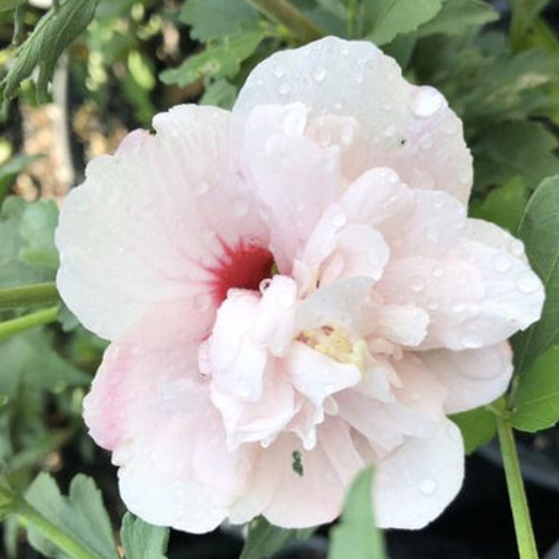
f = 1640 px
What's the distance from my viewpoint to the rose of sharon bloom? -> 25.0 cm
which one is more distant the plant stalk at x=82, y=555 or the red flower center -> the plant stalk
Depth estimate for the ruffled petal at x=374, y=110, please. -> 26.4 cm
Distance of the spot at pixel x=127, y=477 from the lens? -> 26.2 cm
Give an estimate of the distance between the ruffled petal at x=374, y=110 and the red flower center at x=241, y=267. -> 3.3 cm
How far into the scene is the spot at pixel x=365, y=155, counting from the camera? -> 26.5 cm
